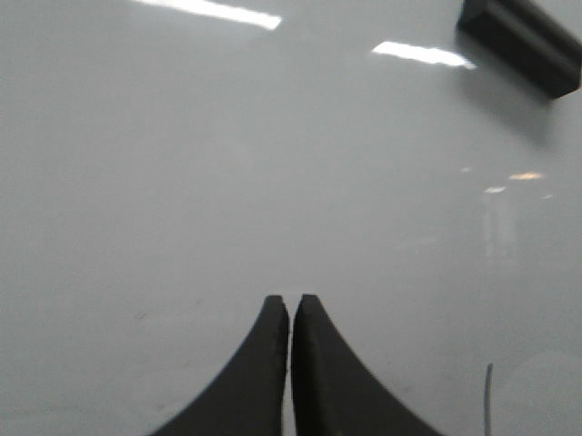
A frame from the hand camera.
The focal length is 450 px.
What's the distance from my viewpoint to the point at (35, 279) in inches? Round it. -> 9 in
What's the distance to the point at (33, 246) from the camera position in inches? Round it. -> 9 in
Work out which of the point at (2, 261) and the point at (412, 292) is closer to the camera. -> The point at (2, 261)
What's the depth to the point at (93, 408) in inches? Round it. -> 9 in
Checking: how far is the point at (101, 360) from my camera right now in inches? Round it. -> 9 in
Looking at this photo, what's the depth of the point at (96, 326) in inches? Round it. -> 9 in
